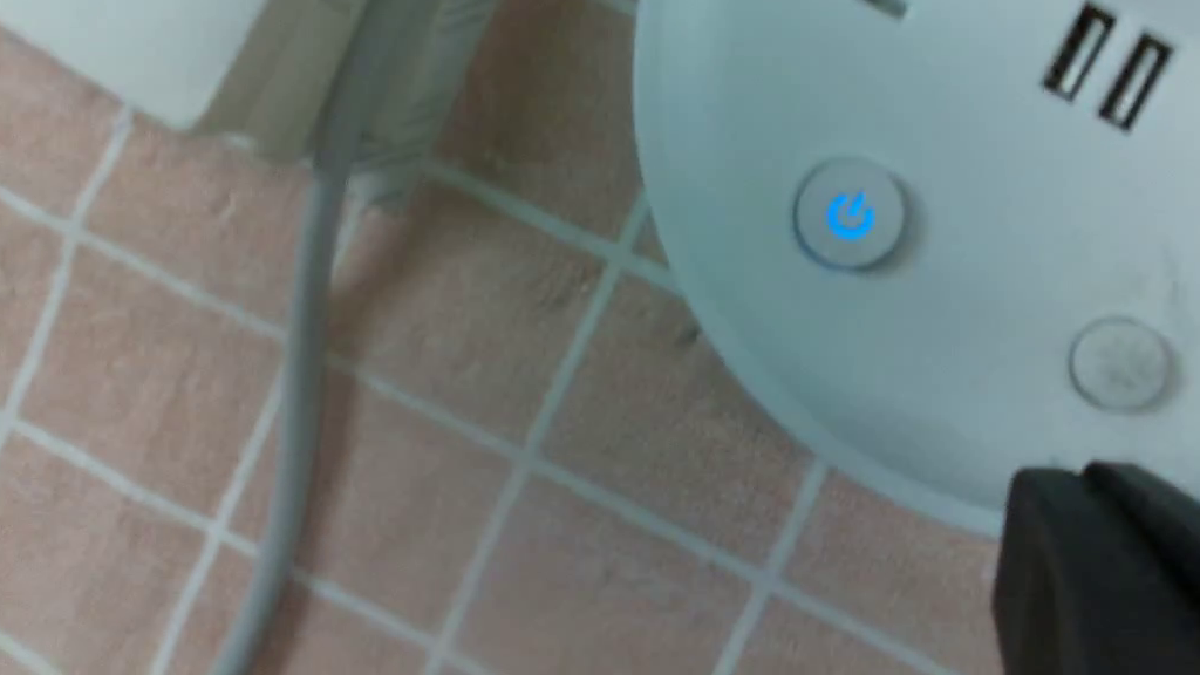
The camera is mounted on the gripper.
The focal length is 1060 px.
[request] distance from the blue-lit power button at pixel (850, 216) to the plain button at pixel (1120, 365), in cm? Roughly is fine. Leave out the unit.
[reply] 4
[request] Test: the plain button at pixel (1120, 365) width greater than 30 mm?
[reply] No
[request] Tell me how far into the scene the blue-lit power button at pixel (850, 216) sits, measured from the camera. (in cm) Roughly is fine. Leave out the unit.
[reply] 16
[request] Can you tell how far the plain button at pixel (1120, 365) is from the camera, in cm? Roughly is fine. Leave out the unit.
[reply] 15
